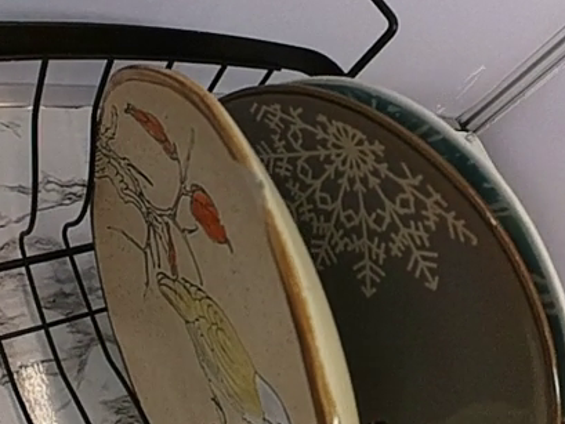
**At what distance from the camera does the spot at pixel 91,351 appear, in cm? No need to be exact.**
24cm

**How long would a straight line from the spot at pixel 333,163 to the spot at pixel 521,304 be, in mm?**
73mm

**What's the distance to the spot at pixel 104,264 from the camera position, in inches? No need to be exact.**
8in

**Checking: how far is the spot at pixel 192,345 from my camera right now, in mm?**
151mm

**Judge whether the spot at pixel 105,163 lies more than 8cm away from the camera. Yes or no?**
yes

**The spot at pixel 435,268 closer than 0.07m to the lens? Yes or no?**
no

